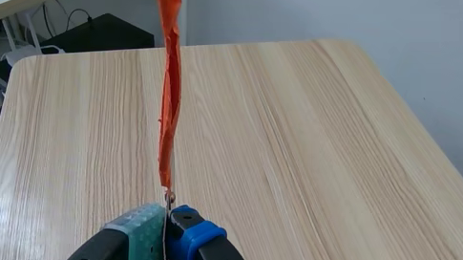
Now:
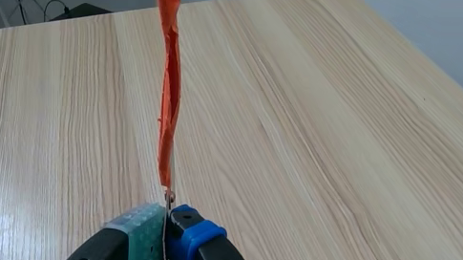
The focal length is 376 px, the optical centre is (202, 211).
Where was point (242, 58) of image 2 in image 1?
[255, 109]
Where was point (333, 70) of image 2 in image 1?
[335, 128]
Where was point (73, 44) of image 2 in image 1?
[102, 78]
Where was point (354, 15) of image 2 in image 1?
[360, 73]
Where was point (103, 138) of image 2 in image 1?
[125, 178]
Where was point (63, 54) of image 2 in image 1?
[92, 88]
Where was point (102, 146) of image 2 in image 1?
[124, 186]
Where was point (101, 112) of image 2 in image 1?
[124, 152]
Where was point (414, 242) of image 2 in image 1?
out of view
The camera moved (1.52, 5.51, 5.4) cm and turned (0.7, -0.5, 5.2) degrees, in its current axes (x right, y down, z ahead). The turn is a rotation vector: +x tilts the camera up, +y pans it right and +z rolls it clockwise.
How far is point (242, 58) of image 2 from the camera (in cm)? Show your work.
Same point in image 1: (255, 109)
Lens distortion: small
Corrected for the turn = (255, 109) rotated by (-0.7, 0.5, -5.2) degrees = (249, 109)
Shift in y = 109 - 58 = 51 px
Pixels from centre = 109 - 211 = -102 px
Depth = (focal length · move down - pixels from centre · move ahead) / shift = (376 · 5.51 - (-102) · 5.4) / 51 = (2071.76 - (-550.8)) / 51 = 2622.56 / 51 = 51.4 cm
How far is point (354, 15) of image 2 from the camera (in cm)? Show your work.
Same point in image 1: (360, 73)
Lens distortion: small
Corrected for the turn = (360, 73) rotated by (-0.7, 0.5, -5.2) degrees = (350, 64)
Shift in y = 64 - 15 = 49 px
Pixels from centre = 64 - 211 = -147 px
Depth = (focal length · move down - pixels from centre · move ahead) / shift = (376 · 5.51 - (-147) · 5.4) / 49 = (2071.76 - (-793.8)) / 49 = 2865.56 / 49 = 58.5 cm
